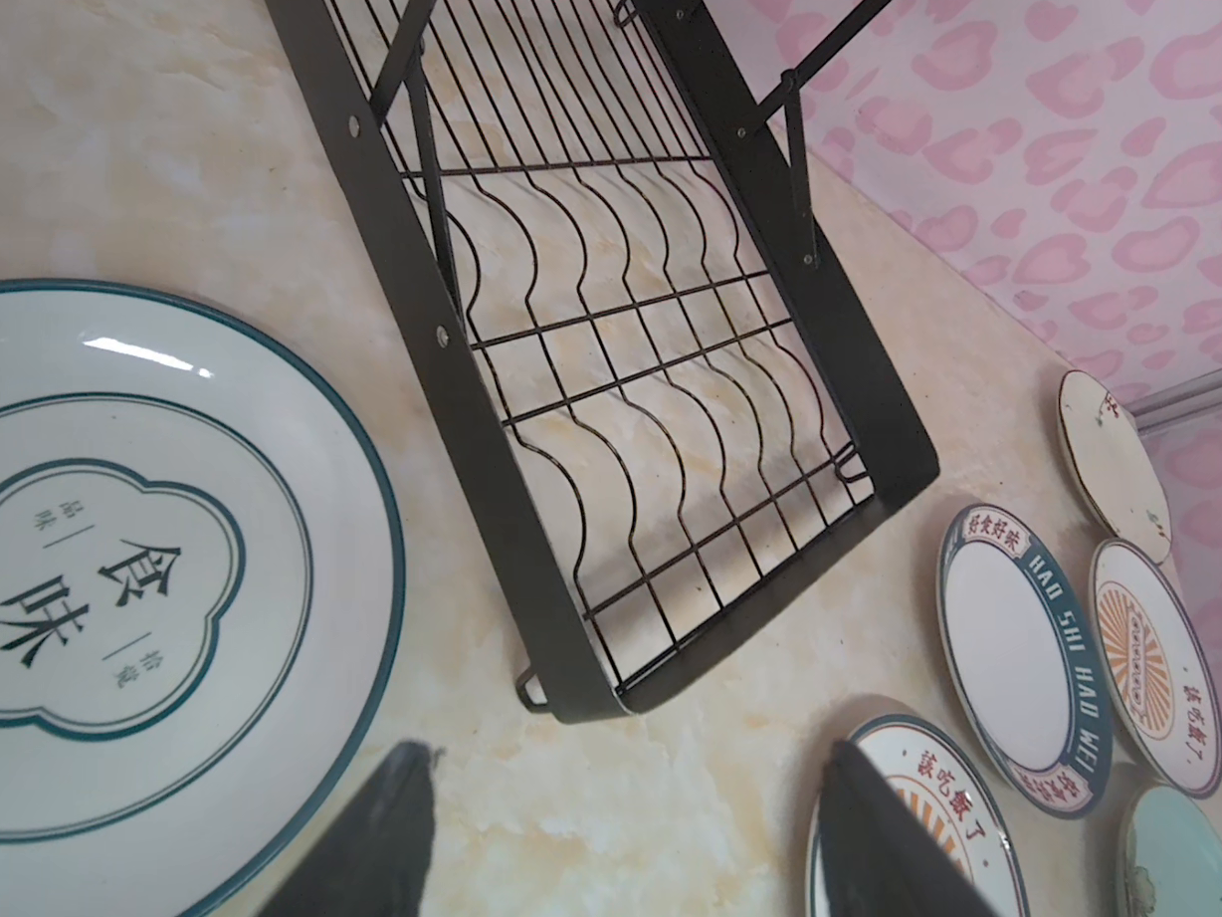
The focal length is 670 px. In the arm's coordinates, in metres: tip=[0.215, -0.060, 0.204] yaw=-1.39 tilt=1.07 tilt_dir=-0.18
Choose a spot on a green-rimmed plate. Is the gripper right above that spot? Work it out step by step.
Green-rimmed plate: at (0, 567)
Going straight down, the gripper lands at: (320, 789)
Offset right in the image ≈ -0.104 m
Offset up in the image ≈ 0.059 m
Image right, in the arm's axes = (cos(yaw), sin(yaw)) = (cos(-1.39), sin(-1.39)) = (0.180, -0.984)
Image up, in the arm's axes = (-sin(yaw), cos(yaw)) = (0.984, 0.180)
Move = offset right × image right + offset up × image up = -0.104 × (0.180, -0.984) + 0.059 × (0.984, 0.180) = (0.039, 0.113) m
Target = tip + move = (0.215, -0.060) + (0.039, 0.113) = (0.254, 0.053) m
Distance to move = √(0.039² + 0.113²) = 0.120 m
Lined up (within 0.02 m)? 0.120 ≥ 0.02, so no
